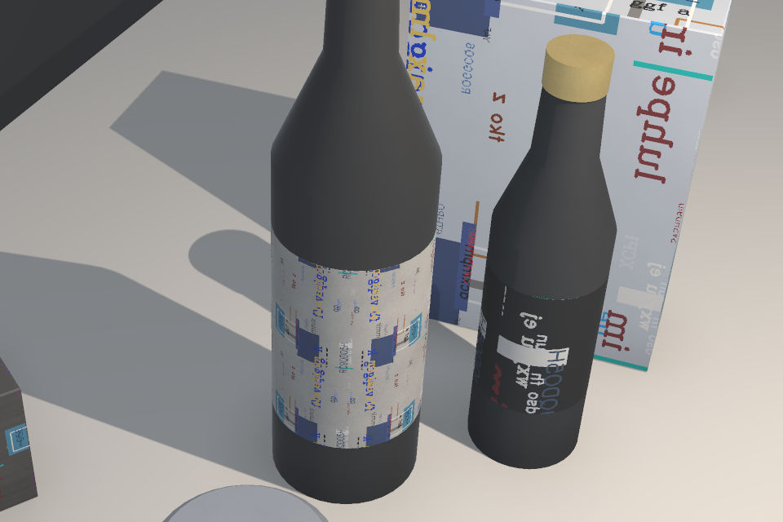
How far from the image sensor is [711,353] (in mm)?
792

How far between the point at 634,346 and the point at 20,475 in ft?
1.112

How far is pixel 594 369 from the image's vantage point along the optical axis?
2.544ft

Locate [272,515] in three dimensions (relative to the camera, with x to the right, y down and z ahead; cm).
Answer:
(-4.7, 10.0, 53.4)

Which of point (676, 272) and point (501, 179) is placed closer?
point (501, 179)

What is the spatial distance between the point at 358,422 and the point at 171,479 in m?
0.110

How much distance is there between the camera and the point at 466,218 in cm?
75.2

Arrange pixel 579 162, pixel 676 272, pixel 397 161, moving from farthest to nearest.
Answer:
pixel 676 272 > pixel 579 162 > pixel 397 161

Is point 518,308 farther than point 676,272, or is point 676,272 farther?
point 676,272

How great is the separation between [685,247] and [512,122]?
21.7 cm

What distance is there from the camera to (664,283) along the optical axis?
0.736 m

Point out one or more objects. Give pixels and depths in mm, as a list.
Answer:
- bottle [546, 270]: 631 mm

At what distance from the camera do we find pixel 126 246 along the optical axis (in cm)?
84.4

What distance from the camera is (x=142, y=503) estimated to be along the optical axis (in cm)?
68.0

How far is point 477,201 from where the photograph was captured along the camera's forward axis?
74.3 centimetres

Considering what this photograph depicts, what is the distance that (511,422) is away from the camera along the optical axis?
2.276 feet

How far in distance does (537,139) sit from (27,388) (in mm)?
318

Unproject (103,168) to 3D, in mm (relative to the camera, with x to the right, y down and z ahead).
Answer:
(-192, -62, 910)
